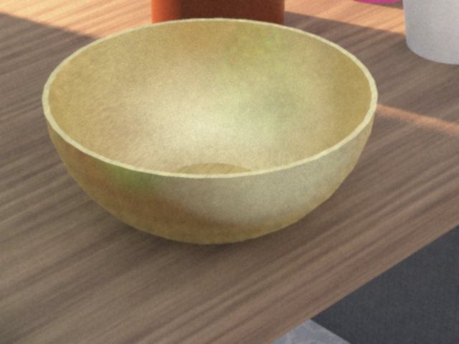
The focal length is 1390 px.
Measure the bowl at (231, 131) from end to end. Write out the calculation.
Physical size ≈ 16.1 cm
Edge pixels: (49, 131), (370, 131)
Size in pixels = 370 - 49 = 321 px
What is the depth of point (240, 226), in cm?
67.7
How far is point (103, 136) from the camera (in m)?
0.77
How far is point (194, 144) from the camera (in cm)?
79.4
